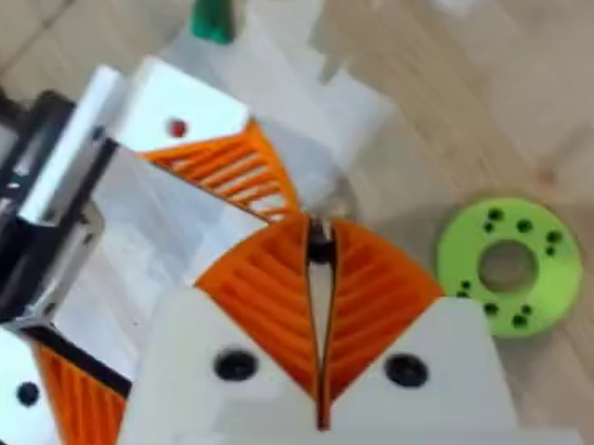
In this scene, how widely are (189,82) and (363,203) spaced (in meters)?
0.192

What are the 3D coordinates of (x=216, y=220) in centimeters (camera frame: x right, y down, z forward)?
(-5.9, -0.1, 43.1)

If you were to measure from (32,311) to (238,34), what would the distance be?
0.246 m

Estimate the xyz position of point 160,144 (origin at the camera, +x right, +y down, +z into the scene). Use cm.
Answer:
(-5.8, -3.3, 24.9)

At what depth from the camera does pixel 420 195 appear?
15.84 inches

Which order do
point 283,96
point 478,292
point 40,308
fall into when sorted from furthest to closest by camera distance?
point 283,96
point 478,292
point 40,308

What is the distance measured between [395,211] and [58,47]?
287 mm

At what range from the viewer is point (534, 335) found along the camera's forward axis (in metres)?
0.392

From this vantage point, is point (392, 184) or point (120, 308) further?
point (120, 308)

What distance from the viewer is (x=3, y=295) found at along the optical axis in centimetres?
25.4

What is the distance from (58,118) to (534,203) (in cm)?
29.7

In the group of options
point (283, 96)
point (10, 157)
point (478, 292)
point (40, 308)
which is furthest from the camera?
point (283, 96)

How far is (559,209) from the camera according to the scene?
0.386 metres

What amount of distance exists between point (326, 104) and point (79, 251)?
20.3cm

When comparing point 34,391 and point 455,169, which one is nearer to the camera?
point 34,391

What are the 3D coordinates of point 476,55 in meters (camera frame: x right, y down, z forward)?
(0.121, -0.114, 0.392)

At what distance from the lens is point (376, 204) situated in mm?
408

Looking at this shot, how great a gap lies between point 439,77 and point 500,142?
0.199 ft

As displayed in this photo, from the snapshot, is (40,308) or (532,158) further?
(532,158)

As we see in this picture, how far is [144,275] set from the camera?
1.455 ft

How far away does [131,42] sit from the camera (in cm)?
44.0

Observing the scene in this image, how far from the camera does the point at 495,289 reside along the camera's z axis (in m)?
0.394

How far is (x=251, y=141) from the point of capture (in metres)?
0.249
